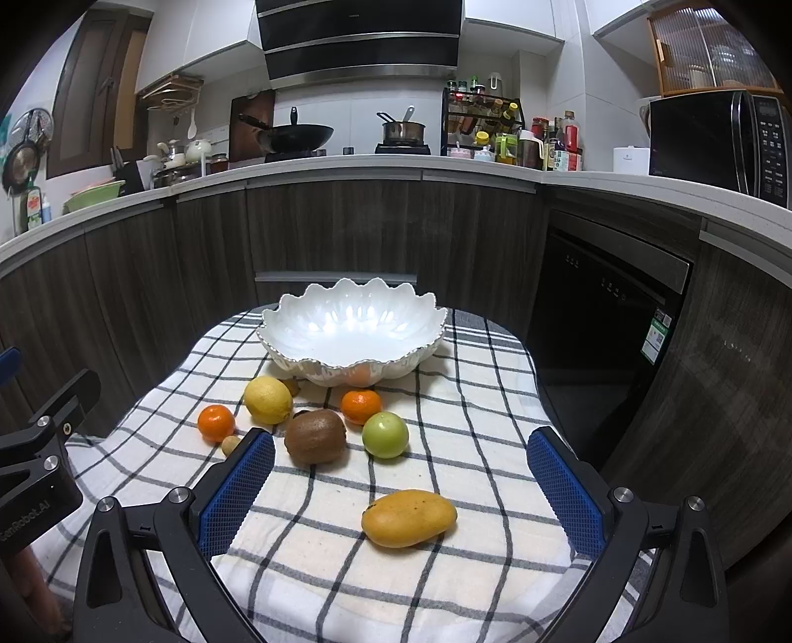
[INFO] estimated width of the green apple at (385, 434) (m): 0.047
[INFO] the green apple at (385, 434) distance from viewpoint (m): 0.286
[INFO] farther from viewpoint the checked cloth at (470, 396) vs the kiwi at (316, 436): checked cloth
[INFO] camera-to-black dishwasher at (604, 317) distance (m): 0.533
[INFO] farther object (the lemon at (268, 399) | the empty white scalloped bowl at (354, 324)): empty white scalloped bowl
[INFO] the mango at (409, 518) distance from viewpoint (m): 0.203
